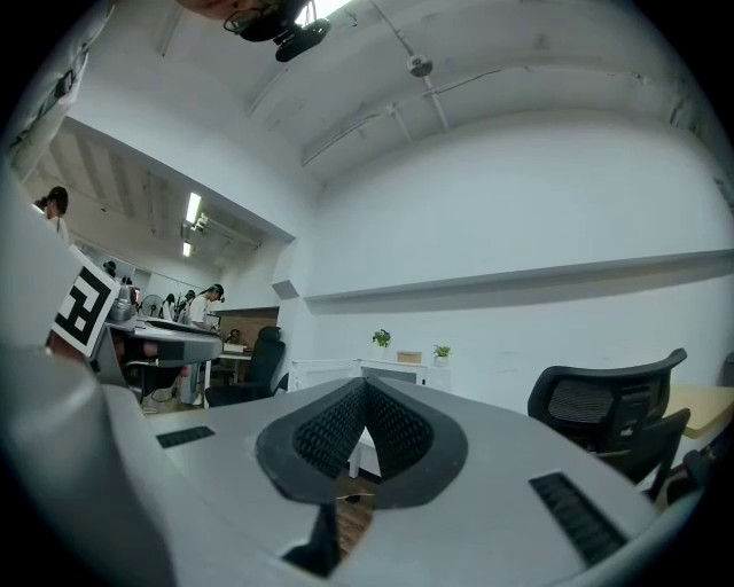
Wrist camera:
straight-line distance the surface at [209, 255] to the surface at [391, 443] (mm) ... 5779
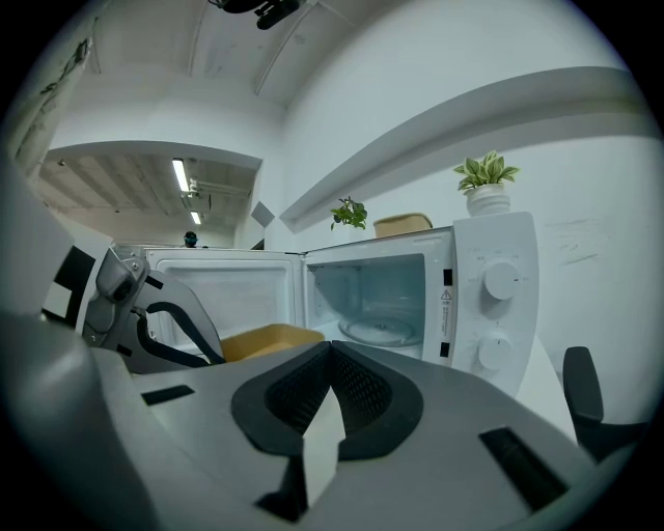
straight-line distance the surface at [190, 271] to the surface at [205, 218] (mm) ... 5361
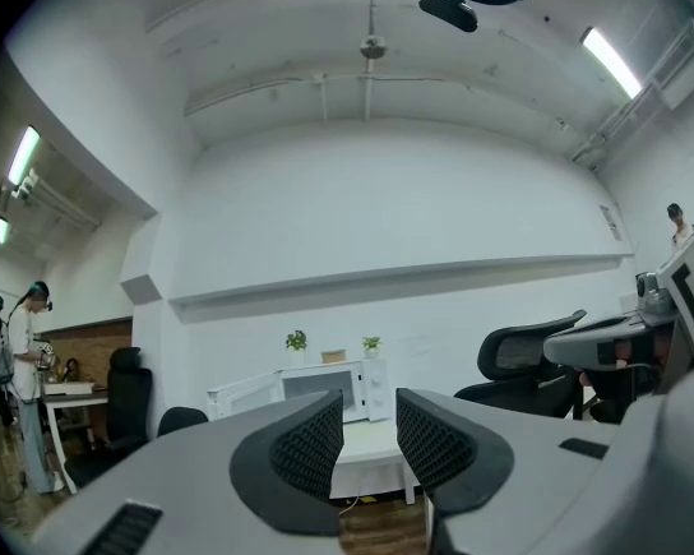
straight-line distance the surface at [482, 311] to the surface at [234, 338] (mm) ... 1690
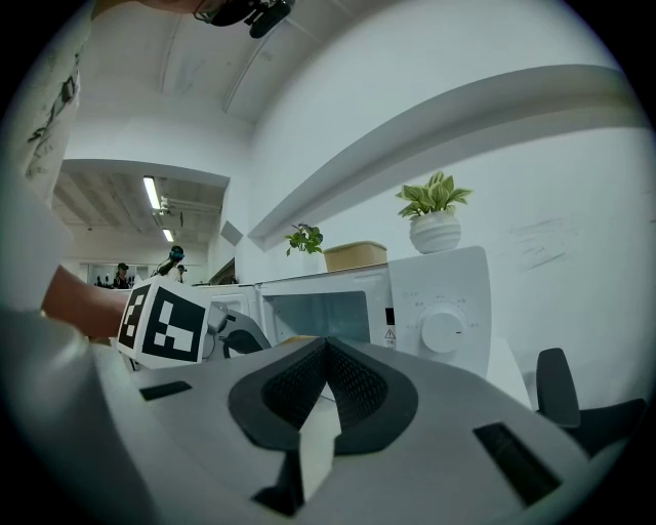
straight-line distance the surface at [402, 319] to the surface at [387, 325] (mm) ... 46
